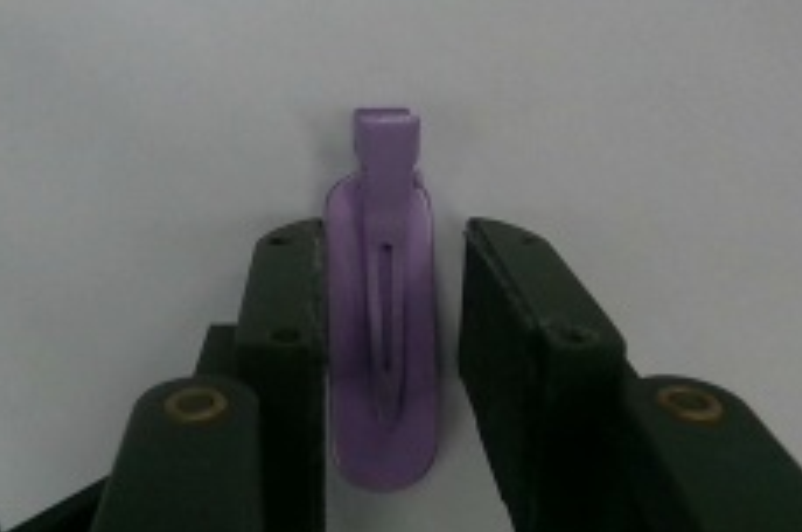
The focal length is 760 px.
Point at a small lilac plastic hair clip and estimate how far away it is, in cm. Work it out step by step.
Position in the image: (379, 222)
Opposite edges: (376, 109), (386, 487)
Size in the image = sqrt((386 - 376)**2 + (487 - 109)**2) = 378 px
Real size ~ 5.1 cm
Distance from the camera = focal length * real size / size in the image = 760 * 5.1 / 378 = 10.3 cm
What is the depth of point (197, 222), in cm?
11.3
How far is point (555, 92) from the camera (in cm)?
11.3
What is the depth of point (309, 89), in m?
0.112
